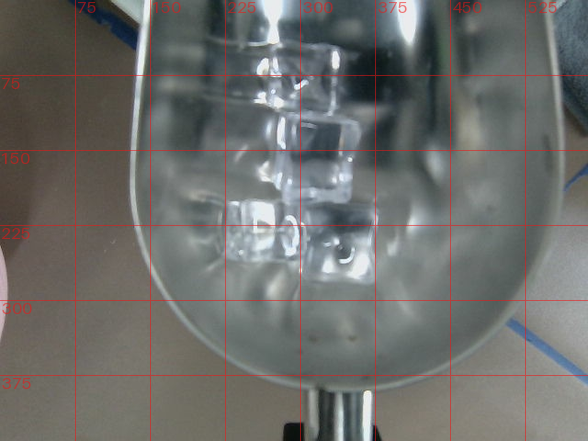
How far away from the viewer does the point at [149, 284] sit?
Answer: 32.0 cm
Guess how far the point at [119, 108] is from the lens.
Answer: 26.2 cm
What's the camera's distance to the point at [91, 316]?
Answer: 32.4 cm
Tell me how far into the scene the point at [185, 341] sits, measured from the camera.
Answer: 34.9 cm
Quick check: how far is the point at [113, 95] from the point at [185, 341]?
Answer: 19.9 cm
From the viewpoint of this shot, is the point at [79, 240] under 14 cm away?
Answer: No
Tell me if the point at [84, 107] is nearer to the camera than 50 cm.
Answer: Yes
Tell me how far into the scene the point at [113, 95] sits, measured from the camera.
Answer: 25.8 cm
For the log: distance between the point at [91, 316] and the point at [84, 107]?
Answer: 15.9 cm
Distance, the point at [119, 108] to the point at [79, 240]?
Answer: 9.9 cm
